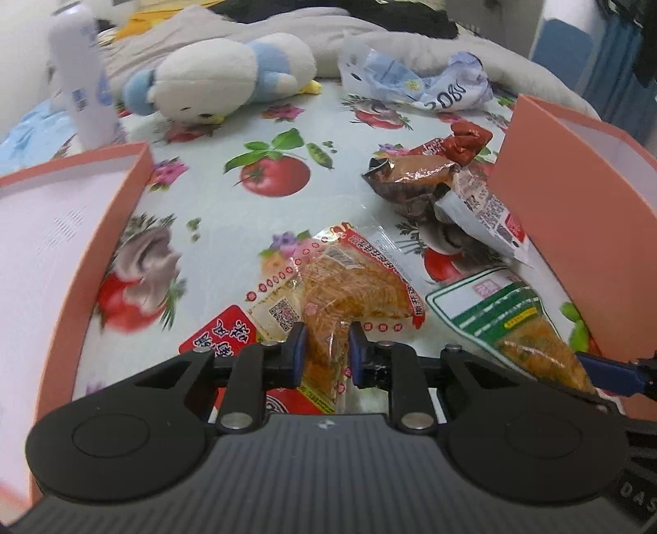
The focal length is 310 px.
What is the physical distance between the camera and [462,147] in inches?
12.41

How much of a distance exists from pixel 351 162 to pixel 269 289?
193mm

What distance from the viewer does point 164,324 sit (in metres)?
0.180

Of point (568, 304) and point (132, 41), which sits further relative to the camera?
point (132, 41)

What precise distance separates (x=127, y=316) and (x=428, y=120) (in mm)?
437

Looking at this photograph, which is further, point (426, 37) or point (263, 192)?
point (426, 37)

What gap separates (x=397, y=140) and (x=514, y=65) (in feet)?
1.774

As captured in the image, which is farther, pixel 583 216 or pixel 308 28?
pixel 308 28

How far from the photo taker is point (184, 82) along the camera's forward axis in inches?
10.71

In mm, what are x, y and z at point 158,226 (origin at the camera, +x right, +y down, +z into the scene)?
(-146, -27, 235)

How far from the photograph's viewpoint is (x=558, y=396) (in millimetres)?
56

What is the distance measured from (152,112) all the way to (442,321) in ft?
1.281

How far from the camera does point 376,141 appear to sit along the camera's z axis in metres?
0.341

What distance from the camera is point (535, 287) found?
22.1 centimetres

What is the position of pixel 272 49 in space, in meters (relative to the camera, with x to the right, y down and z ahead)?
(-0.073, -0.271, 0.327)

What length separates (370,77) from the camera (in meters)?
0.426

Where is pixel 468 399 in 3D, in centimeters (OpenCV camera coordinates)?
(3.6, 3.7, 6.7)

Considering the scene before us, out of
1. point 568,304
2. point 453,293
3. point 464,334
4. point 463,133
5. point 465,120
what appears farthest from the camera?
point 465,120

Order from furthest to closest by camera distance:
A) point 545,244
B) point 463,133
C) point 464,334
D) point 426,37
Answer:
point 426,37
point 463,133
point 545,244
point 464,334

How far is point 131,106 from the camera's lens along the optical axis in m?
0.291

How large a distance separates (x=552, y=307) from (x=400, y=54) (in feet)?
1.637

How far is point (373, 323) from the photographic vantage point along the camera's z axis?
0.515ft

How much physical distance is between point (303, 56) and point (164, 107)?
196mm
